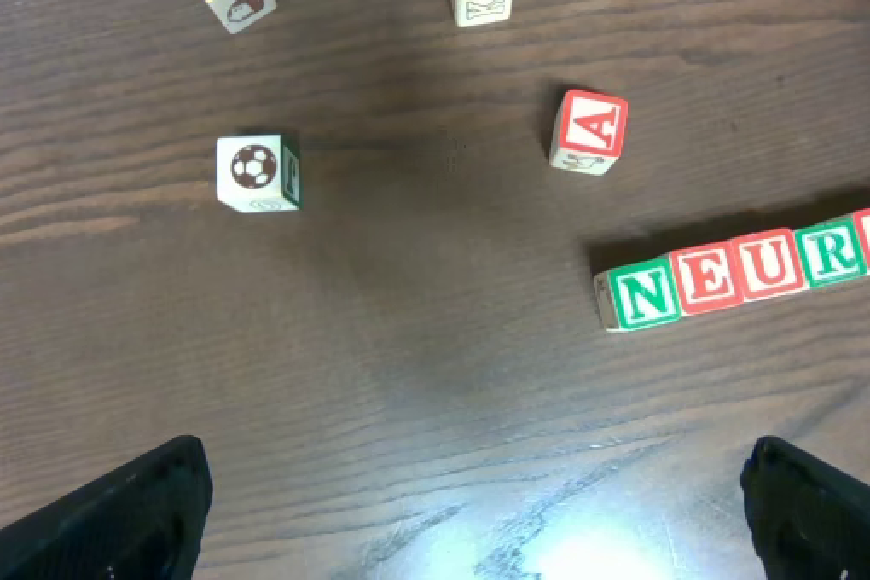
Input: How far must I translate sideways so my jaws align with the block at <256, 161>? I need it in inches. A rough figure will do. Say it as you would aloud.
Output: left by four inches
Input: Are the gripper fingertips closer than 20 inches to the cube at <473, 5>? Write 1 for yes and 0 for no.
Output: 1
